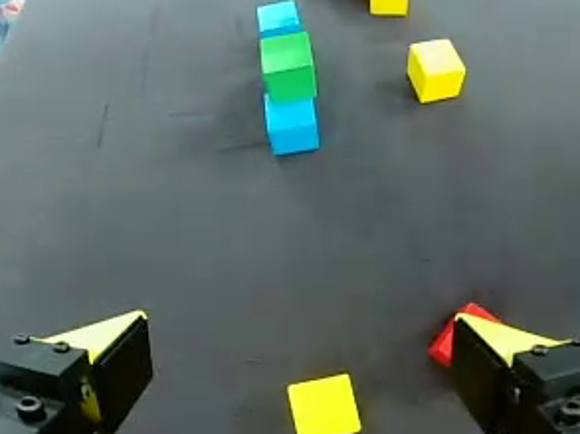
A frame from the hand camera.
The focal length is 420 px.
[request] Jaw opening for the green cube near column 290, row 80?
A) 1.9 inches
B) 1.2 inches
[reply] B
